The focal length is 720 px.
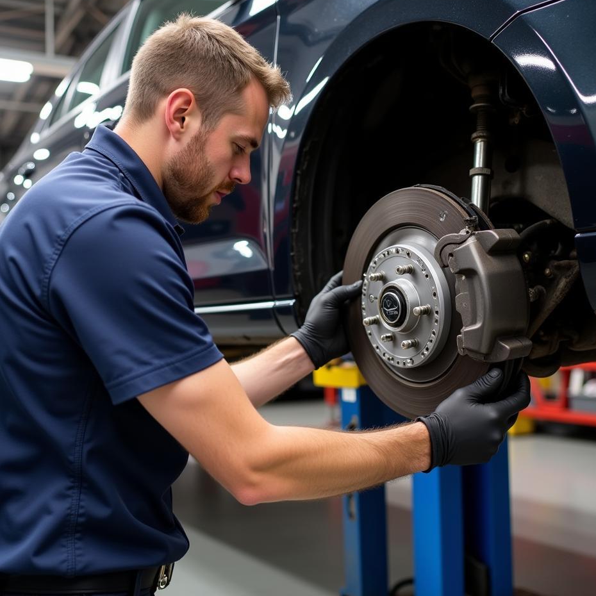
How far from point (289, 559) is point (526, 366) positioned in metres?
1.79

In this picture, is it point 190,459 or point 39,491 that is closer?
point 39,491

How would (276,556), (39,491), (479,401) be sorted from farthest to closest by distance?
(276,556) > (479,401) > (39,491)

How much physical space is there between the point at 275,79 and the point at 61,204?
385mm

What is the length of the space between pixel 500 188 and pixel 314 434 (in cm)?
63

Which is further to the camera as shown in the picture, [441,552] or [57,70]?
[57,70]

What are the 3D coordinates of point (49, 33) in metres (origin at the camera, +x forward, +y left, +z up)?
(6.08, 2.10, 2.23)

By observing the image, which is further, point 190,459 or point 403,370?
point 190,459

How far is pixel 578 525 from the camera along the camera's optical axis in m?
3.06

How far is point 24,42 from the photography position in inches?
296

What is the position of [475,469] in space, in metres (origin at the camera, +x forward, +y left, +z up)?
(2.36, -0.58, -0.56)

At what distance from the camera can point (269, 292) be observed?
1.50m

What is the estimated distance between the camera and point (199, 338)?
0.79 metres

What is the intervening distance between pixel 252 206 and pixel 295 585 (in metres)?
1.52

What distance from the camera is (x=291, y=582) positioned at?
2489 mm

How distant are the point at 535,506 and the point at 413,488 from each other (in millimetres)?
1395

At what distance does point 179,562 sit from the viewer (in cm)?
274

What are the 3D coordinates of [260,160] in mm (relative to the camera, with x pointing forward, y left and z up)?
(1462, 76, 279)

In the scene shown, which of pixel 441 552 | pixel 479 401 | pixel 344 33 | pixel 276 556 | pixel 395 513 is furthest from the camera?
pixel 395 513

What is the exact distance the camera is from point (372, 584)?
2.30 metres

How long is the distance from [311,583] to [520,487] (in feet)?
5.40

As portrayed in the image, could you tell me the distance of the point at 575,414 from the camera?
4.68 m

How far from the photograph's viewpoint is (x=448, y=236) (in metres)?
1.06
